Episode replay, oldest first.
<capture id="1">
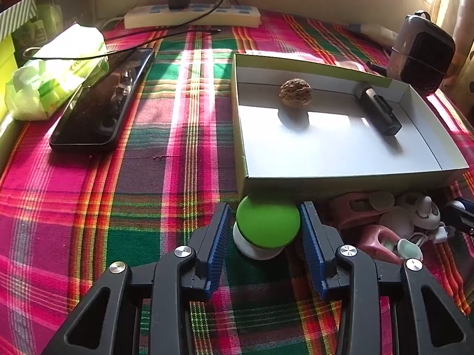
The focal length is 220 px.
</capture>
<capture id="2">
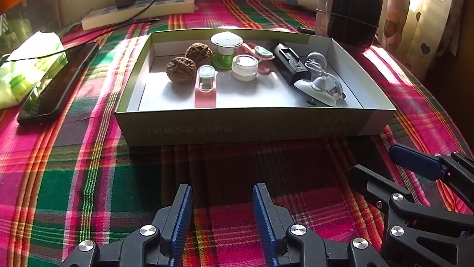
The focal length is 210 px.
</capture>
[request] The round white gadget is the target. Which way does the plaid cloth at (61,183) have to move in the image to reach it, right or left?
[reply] Right
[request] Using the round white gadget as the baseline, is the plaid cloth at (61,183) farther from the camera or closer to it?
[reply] Closer
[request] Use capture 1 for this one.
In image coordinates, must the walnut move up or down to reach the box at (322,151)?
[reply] Down
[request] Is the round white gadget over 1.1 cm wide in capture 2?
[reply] Yes
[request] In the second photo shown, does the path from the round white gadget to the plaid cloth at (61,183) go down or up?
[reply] Down
